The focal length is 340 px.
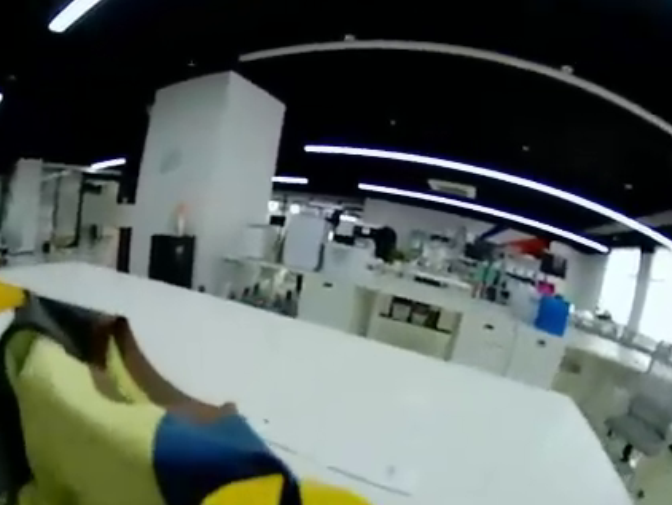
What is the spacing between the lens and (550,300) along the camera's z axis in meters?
2.042

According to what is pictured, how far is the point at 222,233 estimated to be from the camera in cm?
294.7

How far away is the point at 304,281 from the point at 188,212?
1.274 m

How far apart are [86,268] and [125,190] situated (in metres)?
2.425

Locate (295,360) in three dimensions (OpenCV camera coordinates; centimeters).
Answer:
(-8.7, 23.8, 70.5)

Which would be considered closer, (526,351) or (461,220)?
(526,351)

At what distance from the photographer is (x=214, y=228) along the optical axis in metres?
2.854

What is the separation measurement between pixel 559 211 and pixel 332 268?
512.2 cm

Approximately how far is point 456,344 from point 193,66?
11.283ft

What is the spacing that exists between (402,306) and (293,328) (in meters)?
3.898

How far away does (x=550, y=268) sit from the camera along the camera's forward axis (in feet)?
14.787

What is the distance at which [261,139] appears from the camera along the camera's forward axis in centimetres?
337.9

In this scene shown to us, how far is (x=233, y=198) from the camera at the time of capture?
10.062ft

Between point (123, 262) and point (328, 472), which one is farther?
point (123, 262)

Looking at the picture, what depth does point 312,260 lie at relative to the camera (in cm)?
253.6

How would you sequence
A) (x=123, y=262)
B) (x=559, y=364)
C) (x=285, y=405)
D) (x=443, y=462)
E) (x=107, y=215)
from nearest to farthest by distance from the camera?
(x=443, y=462) < (x=285, y=405) < (x=559, y=364) < (x=123, y=262) < (x=107, y=215)

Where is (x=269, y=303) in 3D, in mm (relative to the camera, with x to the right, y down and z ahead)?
(-594, 458, 2950)

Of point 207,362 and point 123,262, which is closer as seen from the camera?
point 207,362

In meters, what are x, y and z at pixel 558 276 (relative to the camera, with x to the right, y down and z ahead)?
(3.532, 0.170, 4.456)

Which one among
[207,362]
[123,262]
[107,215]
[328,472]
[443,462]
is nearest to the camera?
[328,472]

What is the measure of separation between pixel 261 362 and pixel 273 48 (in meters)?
2.830

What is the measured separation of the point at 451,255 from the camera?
5303 mm

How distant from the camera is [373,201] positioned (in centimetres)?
646.0
